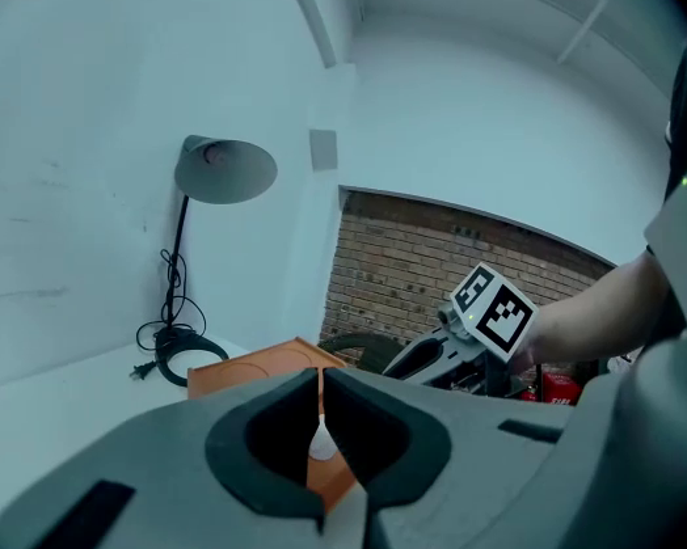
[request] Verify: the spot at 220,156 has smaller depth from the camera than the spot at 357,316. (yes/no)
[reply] Yes
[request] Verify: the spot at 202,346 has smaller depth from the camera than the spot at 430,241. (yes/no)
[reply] Yes
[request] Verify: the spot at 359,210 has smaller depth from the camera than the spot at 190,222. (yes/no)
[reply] No
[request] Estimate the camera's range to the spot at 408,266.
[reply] 1.24 m
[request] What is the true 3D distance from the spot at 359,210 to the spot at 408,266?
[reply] 0.47 m
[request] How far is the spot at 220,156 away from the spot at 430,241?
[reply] 1.21 m
